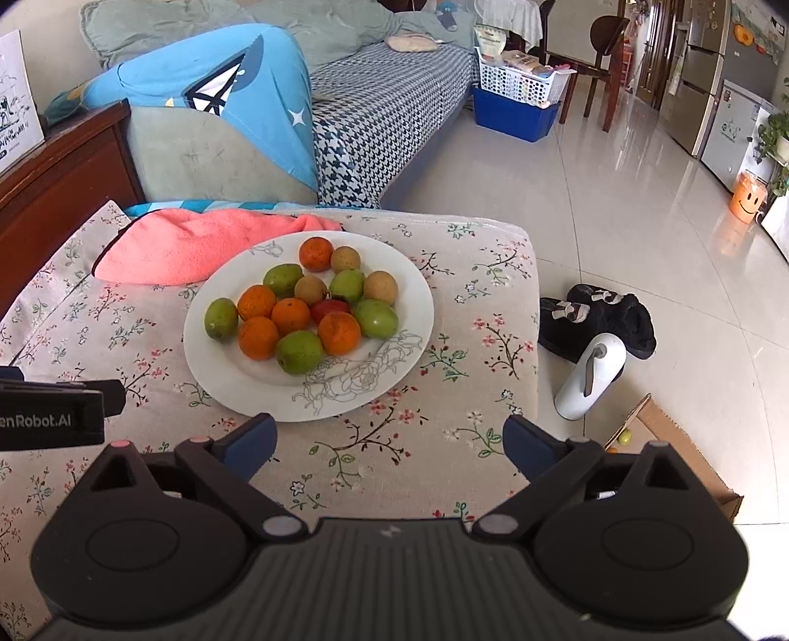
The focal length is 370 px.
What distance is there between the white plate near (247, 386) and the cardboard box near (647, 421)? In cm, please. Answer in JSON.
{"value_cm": 67.6}
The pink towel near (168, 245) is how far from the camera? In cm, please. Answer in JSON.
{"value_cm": 34.1}
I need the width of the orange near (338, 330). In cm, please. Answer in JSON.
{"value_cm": 2.9}
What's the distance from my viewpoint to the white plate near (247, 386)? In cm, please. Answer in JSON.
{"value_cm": 24.9}
